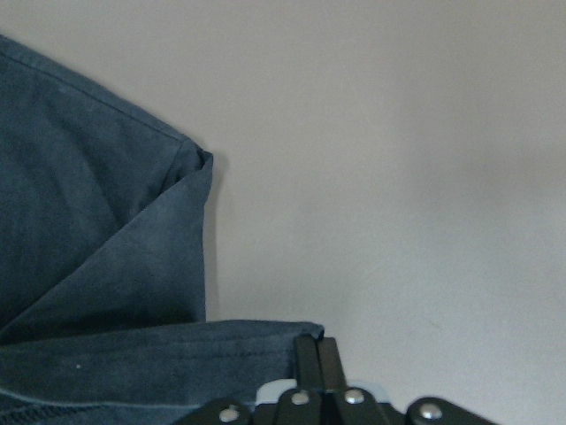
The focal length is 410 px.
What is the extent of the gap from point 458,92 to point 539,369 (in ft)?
0.65

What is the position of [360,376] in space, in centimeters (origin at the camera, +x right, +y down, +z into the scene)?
(4.3, 9.4, 23.2)

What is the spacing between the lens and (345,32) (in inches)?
12.33

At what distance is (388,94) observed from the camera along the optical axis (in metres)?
0.30

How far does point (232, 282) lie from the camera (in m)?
0.24

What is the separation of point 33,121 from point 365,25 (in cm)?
24.5

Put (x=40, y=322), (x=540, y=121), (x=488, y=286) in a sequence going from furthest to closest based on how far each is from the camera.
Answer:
1. (x=540, y=121)
2. (x=488, y=286)
3. (x=40, y=322)

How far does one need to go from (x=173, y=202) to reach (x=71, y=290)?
0.07 m

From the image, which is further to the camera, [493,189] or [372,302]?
[493,189]

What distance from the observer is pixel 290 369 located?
0.17m

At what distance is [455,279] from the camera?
0.26 metres

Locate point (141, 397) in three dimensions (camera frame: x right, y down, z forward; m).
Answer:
(-0.058, 0.075, 0.166)

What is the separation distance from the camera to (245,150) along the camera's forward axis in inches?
10.54

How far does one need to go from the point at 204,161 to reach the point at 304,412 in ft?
0.60

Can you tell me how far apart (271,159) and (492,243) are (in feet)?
0.52

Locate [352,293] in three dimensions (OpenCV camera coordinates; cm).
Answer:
(4.1, 5.0, 24.7)

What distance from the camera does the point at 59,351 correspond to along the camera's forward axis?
17.2 cm

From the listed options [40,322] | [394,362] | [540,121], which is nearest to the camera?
[40,322]

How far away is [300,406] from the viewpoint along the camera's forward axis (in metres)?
0.10

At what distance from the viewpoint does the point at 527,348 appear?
0.827 ft

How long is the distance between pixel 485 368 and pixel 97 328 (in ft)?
0.73

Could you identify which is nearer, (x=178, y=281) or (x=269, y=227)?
(x=178, y=281)

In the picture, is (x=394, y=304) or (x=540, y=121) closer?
(x=394, y=304)
